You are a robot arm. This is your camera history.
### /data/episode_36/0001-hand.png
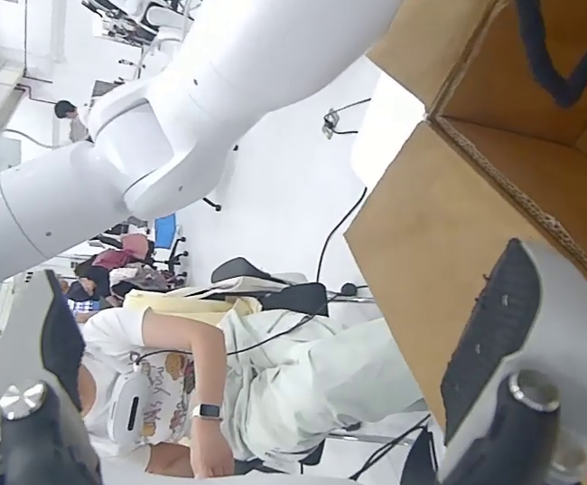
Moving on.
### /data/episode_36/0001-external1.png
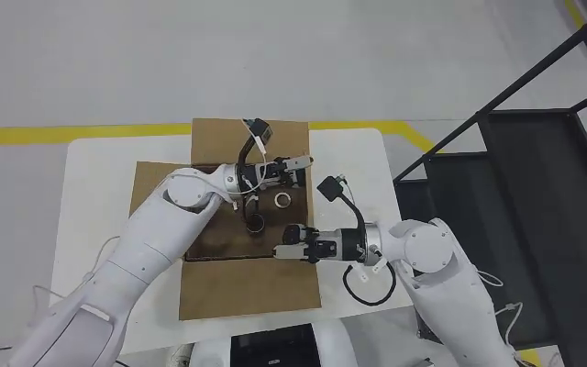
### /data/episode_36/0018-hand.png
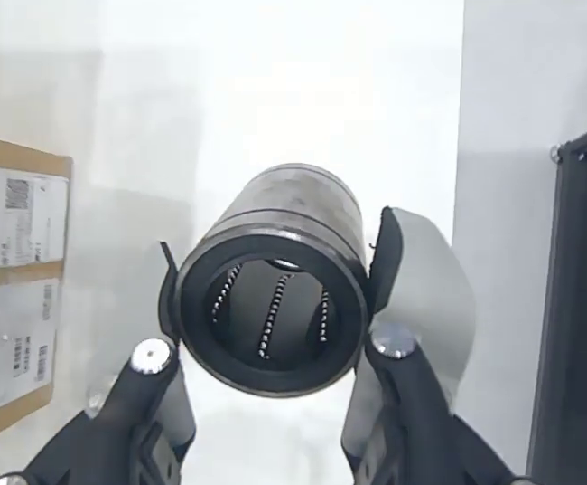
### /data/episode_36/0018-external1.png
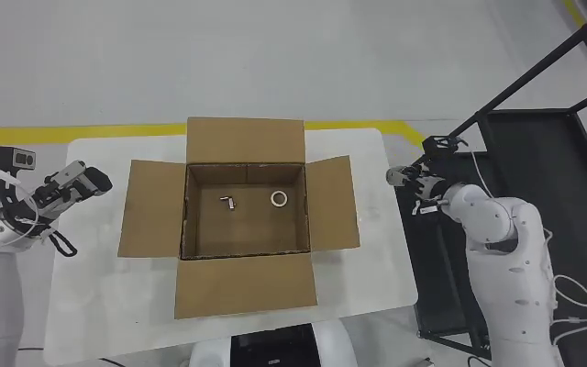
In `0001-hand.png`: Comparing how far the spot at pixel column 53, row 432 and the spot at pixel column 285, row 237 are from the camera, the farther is the spot at pixel column 285, row 237.
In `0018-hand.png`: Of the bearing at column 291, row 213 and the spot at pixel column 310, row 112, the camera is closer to the bearing at column 291, row 213.
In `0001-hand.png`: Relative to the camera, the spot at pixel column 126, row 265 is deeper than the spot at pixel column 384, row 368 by 3.22 m.
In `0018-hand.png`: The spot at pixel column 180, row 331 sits 0.10 m from the camera.
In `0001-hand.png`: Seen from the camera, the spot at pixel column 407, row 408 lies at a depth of 0.86 m.
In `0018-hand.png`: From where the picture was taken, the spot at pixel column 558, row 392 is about 0.84 m away.
